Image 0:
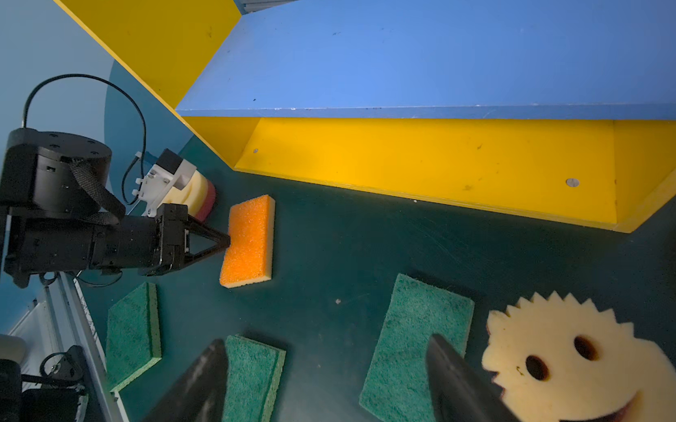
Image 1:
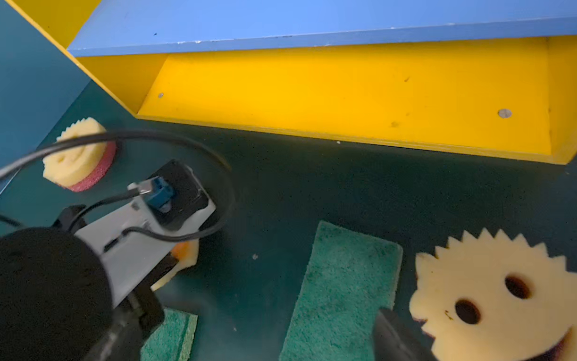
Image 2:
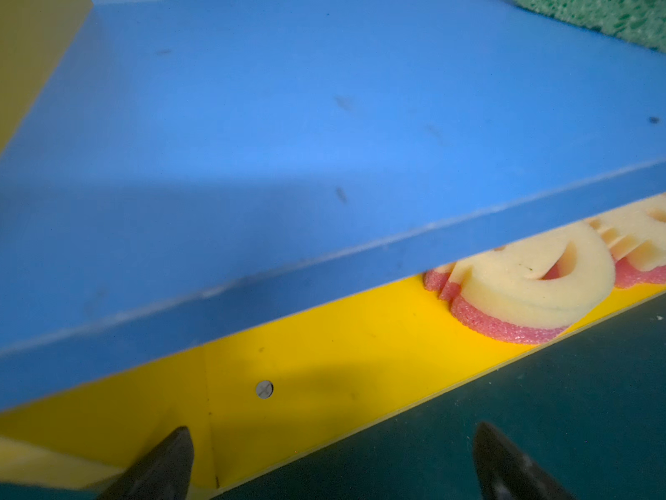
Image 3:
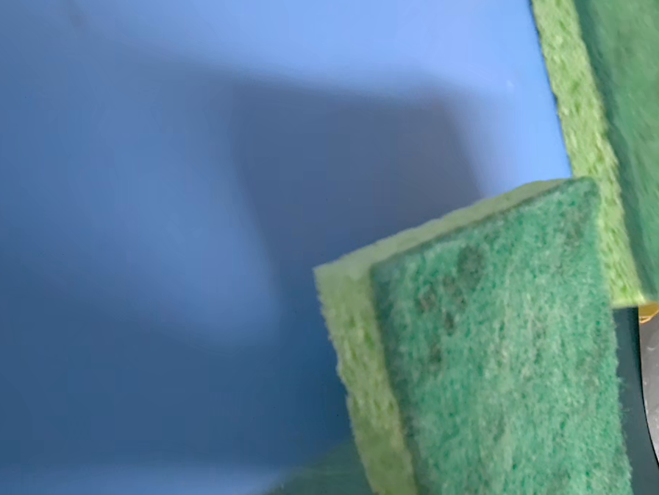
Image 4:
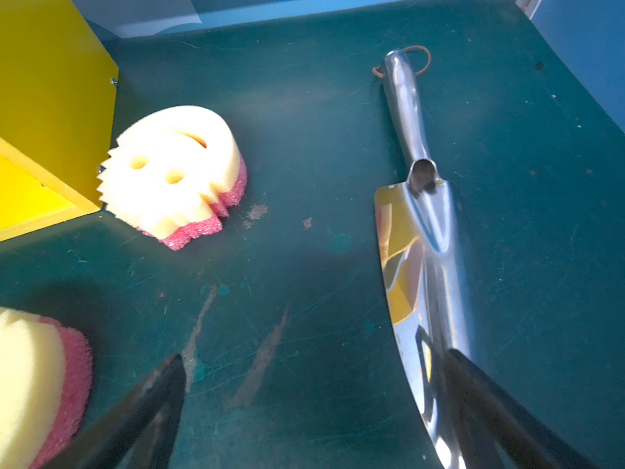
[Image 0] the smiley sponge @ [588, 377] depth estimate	7.9 inches
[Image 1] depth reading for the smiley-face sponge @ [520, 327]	8.7 inches
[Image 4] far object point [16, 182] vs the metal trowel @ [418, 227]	point [16, 182]
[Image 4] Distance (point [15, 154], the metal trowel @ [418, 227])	10.3 inches
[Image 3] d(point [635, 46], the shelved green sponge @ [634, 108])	0.9 inches
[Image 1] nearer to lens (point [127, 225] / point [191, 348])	point [127, 225]
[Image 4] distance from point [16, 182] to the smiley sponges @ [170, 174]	6.3 inches
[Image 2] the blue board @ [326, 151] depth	2.6 inches
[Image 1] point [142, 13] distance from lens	12.8 inches
